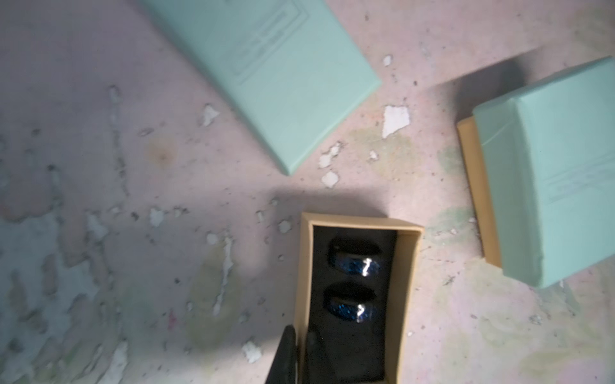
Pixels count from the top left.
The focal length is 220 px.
please estimate depth for the spot at pixel 381,310

About 10.4cm from the camera.

The spot at pixel 122,32 or the spot at pixel 476,222: which one is nearer the camera?

The spot at pixel 122,32 is the nearer one.

Compute the depth of the spot at pixel 66,126 in camera coordinates.

8.4cm from the camera.

